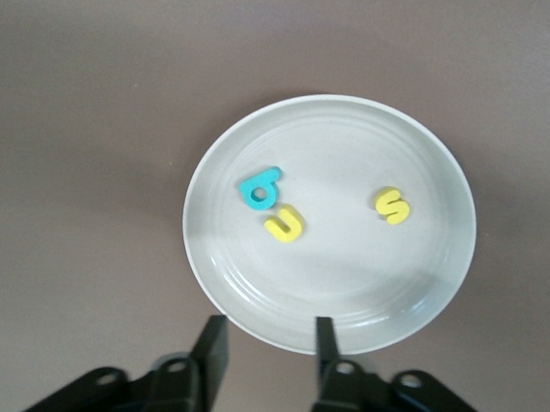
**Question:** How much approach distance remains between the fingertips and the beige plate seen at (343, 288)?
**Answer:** 129mm from the fingertips.

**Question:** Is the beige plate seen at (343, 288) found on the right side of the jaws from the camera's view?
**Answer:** Yes.

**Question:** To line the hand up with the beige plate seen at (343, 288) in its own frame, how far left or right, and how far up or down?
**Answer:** It's 49mm to the right and 23mm down.

